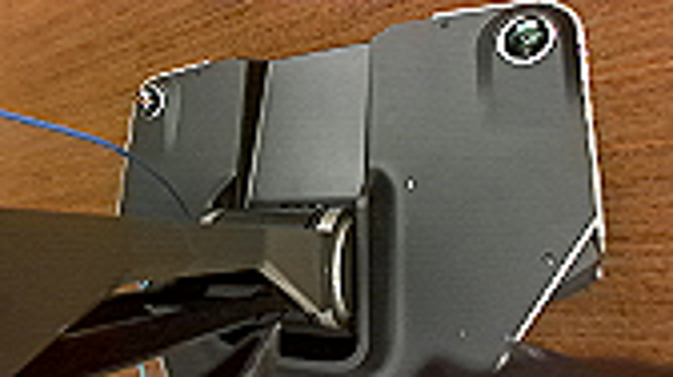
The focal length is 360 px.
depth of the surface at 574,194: 36.0cm
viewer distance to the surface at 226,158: 51.6cm
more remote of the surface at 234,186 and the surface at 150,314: The surface at 234,186
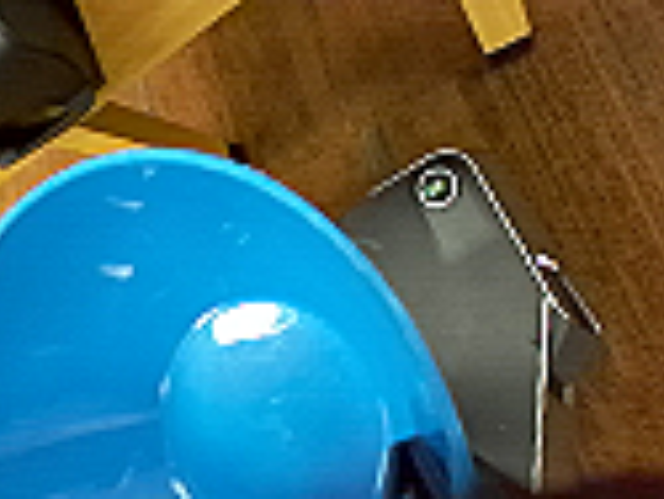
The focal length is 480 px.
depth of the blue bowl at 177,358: 19.9cm
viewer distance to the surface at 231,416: 18.7cm
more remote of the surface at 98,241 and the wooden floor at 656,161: The wooden floor at 656,161
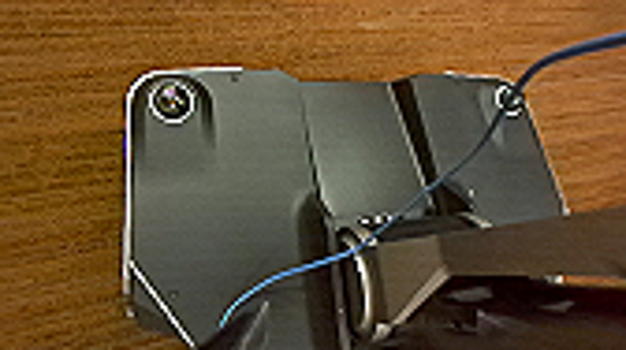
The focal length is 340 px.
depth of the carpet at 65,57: 55.5cm
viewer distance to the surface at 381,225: 37.8cm
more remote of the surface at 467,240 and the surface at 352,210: The surface at 352,210
